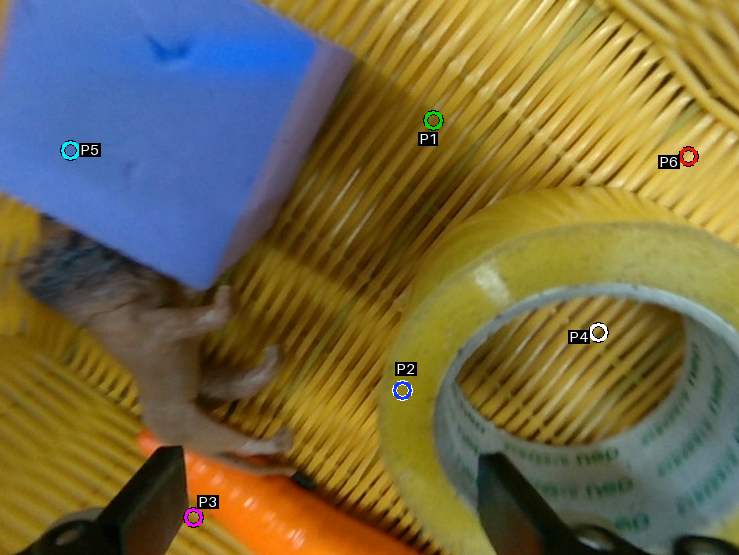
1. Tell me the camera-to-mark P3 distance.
approx. 7.7 inches
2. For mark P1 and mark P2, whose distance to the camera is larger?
mark P1
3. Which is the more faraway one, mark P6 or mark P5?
mark P6
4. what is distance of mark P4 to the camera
approx. 6.5 inches
